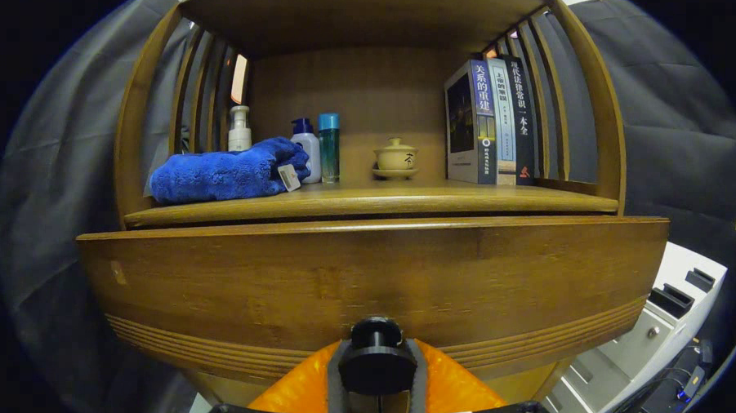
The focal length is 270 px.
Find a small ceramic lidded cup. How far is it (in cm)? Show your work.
Position in the image: (395, 157)
Edges: (376, 157), (416, 161)
Apparent span = √((416 − 376)² + (161 − 157)²) = 40 px
Real span ≈ 7.4 cm
Depth = focal length × real span / apparent span = 270 × 7.4 / 40 = 50.0 cm
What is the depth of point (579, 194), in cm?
25.7
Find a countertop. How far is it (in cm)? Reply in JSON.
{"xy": [372, 202], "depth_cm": 20.8}
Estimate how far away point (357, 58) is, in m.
0.483
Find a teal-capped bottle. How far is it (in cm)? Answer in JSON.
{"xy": [329, 146], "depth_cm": 46.5}
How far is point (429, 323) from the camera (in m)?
0.158
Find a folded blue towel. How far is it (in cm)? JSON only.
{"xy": [225, 174], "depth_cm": 23.0}
